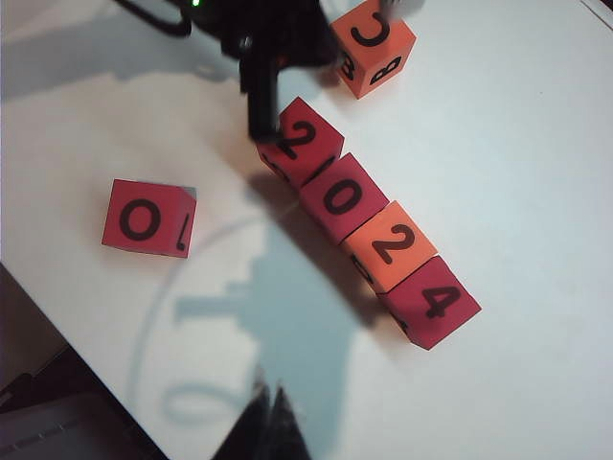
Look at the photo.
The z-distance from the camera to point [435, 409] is 14 inches.
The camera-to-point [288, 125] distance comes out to 13 inches.
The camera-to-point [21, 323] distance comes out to 42 inches.
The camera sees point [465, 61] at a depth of 16 inches.
